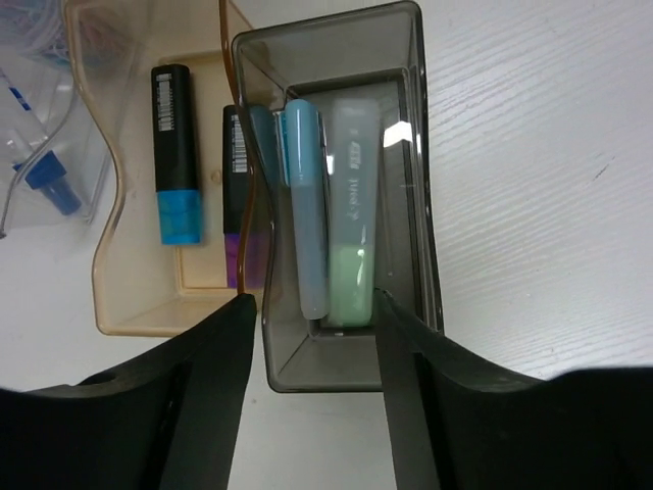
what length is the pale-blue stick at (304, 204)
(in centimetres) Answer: 11.6 centimetres
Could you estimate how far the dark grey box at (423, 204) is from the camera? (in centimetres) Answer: 18.6 centimetres
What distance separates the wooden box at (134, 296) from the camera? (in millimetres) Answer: 222 millimetres
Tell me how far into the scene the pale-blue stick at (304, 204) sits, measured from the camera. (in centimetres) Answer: 21.4 centimetres
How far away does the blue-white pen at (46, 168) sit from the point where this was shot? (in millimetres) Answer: 236 millimetres
